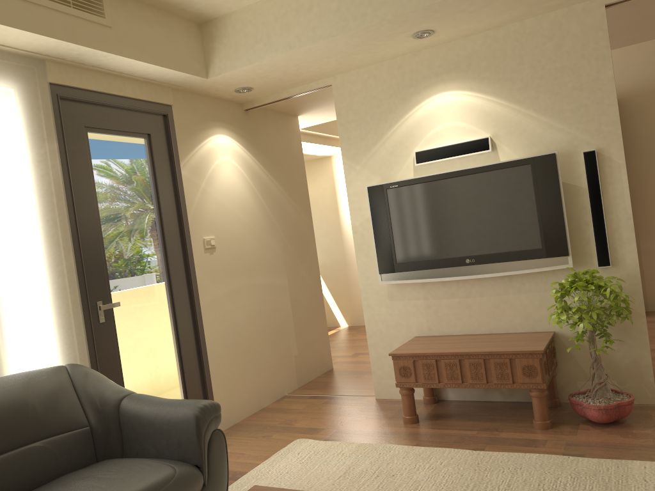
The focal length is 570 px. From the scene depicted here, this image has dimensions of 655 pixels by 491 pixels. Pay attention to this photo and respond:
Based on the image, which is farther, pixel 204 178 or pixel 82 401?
pixel 204 178

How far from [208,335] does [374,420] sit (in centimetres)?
138

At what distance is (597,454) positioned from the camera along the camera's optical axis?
9.90ft

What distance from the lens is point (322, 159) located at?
8303 millimetres

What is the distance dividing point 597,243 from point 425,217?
1.14 m

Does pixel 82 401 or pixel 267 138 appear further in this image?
pixel 267 138

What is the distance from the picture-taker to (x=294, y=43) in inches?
148

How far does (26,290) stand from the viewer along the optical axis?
9.98 feet

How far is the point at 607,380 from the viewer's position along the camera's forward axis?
3729 mm

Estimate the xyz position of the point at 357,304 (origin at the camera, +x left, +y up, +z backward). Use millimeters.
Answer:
(-440, -856, -8210)

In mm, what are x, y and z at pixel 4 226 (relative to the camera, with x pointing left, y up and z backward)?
(1697, 99, -2977)

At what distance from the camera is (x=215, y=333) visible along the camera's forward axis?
4.33 m

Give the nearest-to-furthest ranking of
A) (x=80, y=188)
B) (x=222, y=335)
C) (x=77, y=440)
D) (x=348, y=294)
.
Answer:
(x=77, y=440)
(x=80, y=188)
(x=222, y=335)
(x=348, y=294)

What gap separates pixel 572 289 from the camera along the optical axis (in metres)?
3.35

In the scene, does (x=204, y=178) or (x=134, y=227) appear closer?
(x=134, y=227)

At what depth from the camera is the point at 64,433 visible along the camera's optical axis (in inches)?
105

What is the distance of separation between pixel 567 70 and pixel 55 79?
3189 mm

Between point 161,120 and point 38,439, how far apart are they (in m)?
2.37

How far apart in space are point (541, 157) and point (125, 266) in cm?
282

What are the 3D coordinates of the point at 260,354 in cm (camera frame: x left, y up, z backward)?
(56, -92, -479)

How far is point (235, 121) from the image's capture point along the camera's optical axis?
4850mm

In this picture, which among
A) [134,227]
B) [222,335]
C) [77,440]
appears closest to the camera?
[77,440]

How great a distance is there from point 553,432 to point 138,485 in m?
2.38
